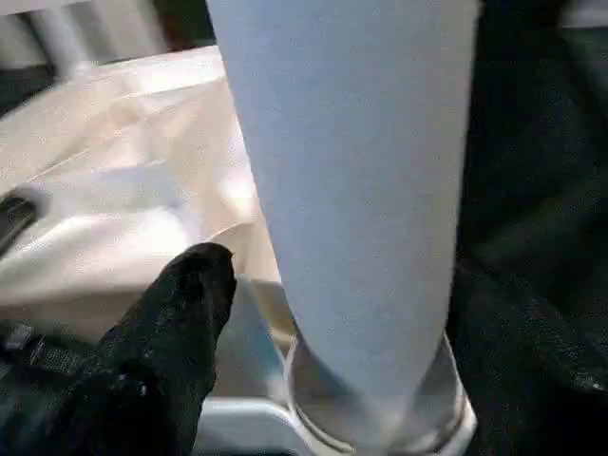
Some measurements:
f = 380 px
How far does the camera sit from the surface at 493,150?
Approximately 0.329 metres
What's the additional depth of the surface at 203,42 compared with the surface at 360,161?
Approximately 0.727 metres
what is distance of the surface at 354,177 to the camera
Approximately 0.064 metres
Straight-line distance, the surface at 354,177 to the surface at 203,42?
Approximately 0.847 metres
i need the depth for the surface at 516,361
Approximately 0.068 metres
